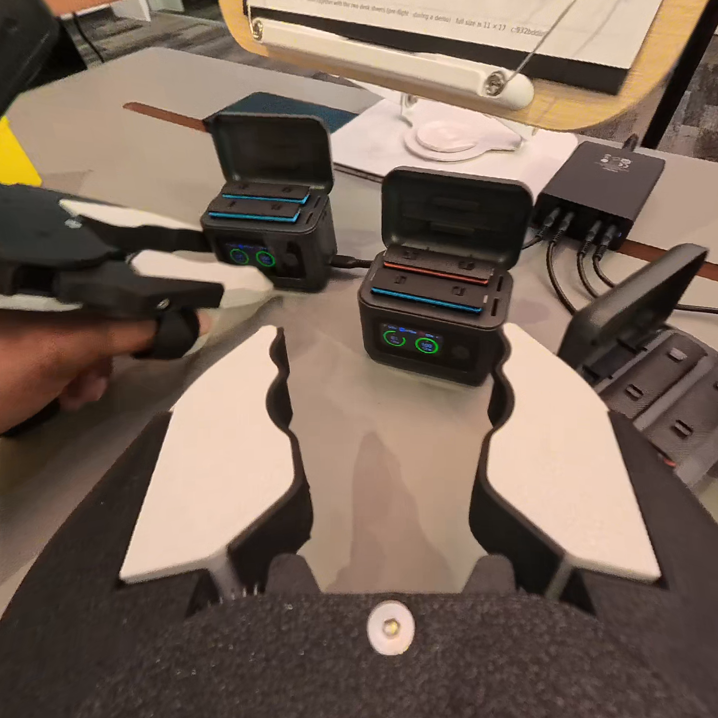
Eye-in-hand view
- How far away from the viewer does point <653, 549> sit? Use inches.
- About 2.3 in.
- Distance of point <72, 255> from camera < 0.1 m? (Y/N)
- N.
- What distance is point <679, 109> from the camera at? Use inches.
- Somewhere near 71.1 in.
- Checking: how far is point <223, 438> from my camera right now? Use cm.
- Its depth is about 8.5 cm.
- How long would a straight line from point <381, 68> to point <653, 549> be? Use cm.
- Straight line: 27.9 cm.
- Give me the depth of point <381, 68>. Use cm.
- Looks like 23.9 cm.
